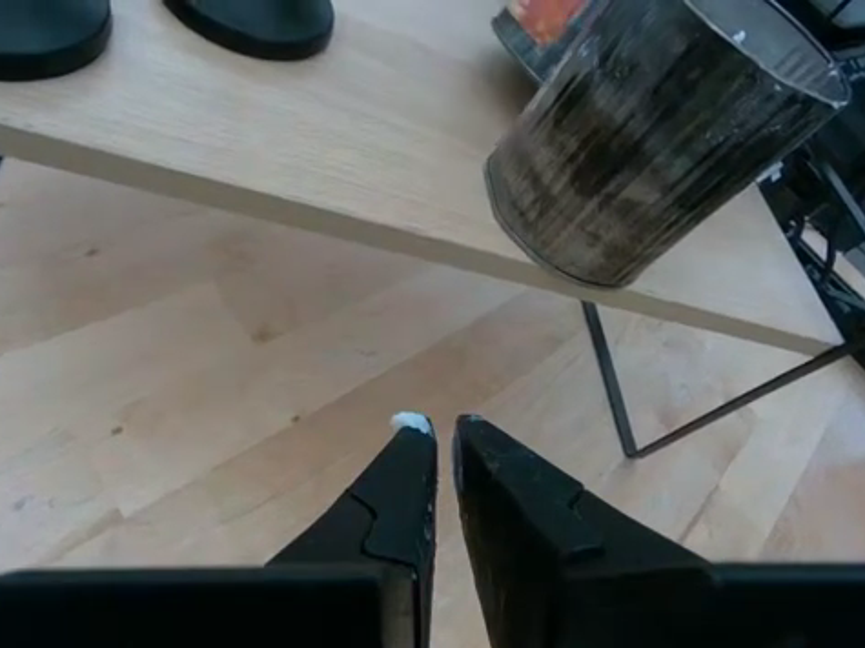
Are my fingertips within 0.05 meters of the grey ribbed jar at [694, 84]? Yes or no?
No
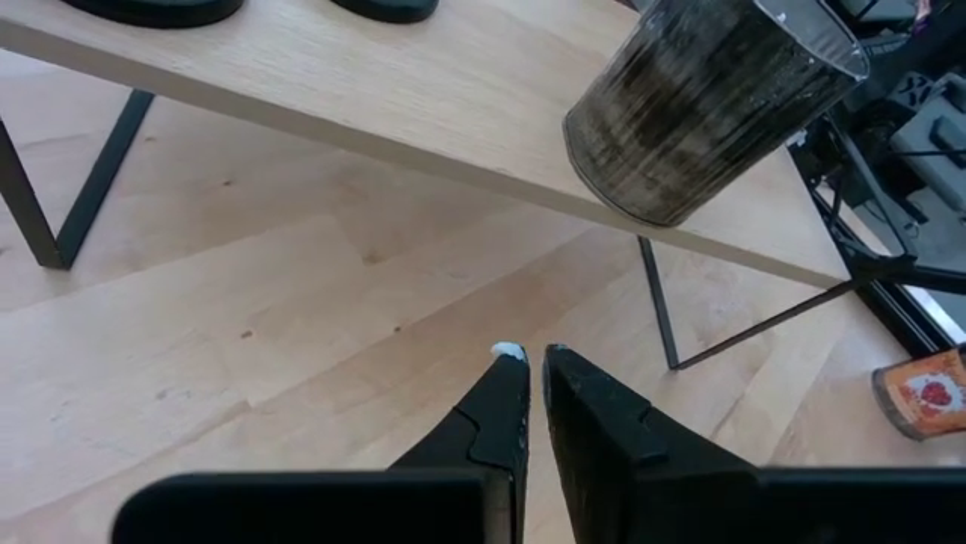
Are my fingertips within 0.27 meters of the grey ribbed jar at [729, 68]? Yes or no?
Yes
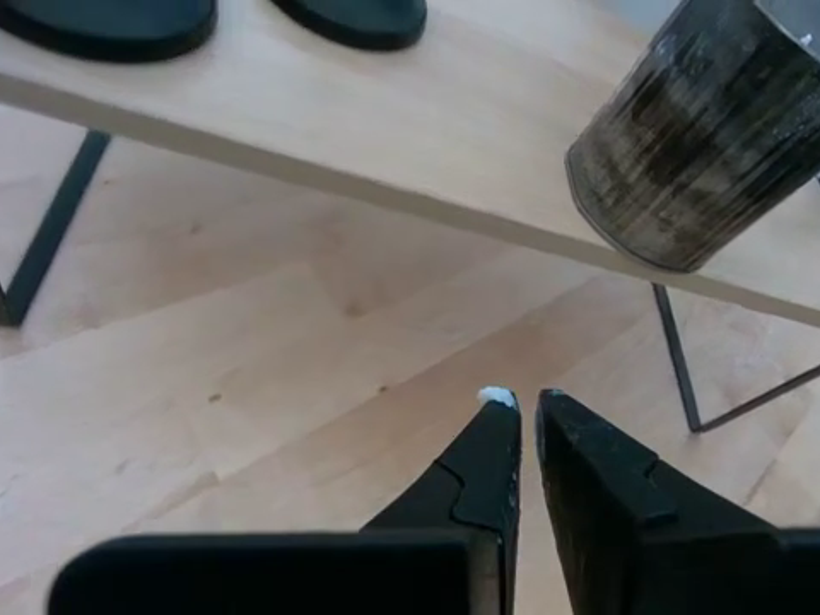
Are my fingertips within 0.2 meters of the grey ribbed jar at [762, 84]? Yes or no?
Yes
